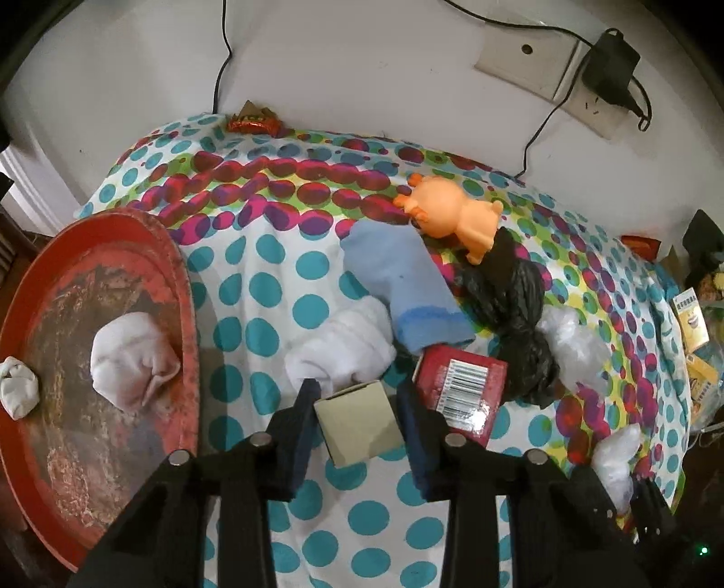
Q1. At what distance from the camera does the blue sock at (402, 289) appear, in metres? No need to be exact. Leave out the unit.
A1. 0.13

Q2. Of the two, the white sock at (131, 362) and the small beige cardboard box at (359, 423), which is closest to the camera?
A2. small beige cardboard box

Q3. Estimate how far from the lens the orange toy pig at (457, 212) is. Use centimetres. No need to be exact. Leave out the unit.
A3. 18

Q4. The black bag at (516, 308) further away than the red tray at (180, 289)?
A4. yep

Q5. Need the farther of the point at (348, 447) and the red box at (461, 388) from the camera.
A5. red box at (461, 388)

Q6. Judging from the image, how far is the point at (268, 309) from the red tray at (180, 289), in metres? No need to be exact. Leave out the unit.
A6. 0.06

